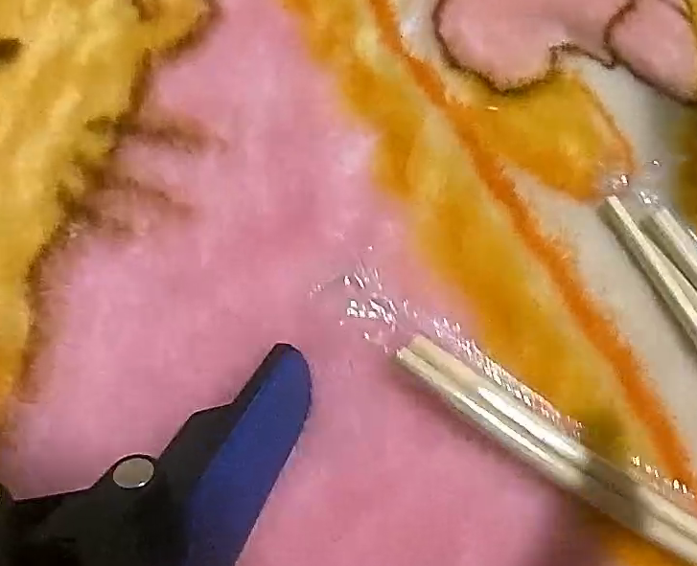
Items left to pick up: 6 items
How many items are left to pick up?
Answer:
There are 6 items left to pick up.
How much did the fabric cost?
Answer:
Can't tell from the photo.
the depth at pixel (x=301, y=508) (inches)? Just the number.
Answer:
4.3
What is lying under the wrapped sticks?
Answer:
A soft printed fabric is lying under the wrapped sticks.
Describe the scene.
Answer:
A close view shows a fuzzy printed cloth with pink, yellow, orange and whitish areas. Pale wooden sticks in clear plastic wrapping rest on it at the right, and a black and blue gripper finger reaches in from the lower left.
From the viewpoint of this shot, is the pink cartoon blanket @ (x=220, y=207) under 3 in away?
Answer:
no
